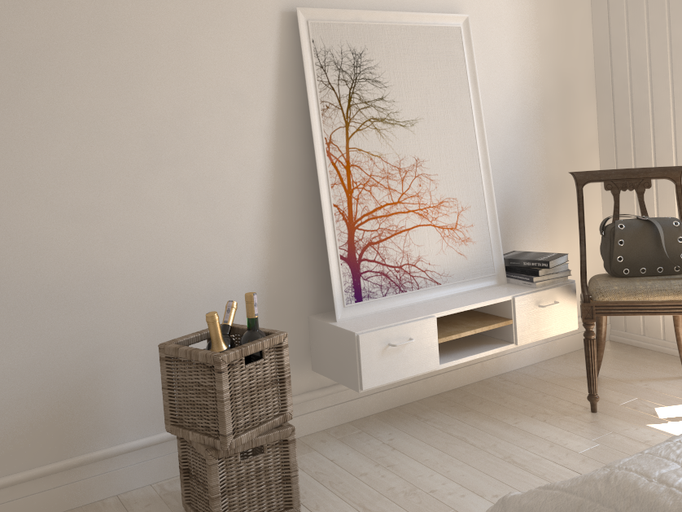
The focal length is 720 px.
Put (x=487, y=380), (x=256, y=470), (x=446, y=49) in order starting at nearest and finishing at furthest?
(x=256, y=470), (x=446, y=49), (x=487, y=380)

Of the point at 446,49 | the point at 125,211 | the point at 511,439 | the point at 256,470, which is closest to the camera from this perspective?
the point at 256,470

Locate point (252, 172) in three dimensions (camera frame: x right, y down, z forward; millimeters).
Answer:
(-321, -304, 2592)

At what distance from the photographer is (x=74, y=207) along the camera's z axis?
7.47ft

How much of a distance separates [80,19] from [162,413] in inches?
52.5

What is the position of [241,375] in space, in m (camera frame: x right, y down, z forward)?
(-0.29, 0.34, 2.12)

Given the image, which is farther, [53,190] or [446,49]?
[446,49]

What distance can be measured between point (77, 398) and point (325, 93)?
135 centimetres

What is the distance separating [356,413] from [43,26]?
71.7 inches

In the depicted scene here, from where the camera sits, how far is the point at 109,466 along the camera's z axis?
243 centimetres

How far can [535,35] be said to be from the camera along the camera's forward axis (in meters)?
3.28

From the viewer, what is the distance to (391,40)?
111 inches

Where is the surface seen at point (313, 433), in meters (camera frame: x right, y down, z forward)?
(-0.10, 0.67, 2.82)

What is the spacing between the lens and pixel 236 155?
255 cm

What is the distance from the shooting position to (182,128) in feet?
7.99

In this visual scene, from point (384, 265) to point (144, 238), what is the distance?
0.91 m

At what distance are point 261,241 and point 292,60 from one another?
2.25 ft

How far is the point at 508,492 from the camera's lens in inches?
90.1

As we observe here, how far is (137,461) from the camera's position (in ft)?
8.11

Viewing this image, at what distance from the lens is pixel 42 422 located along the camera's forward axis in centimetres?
231

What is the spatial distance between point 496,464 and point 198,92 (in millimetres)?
1604
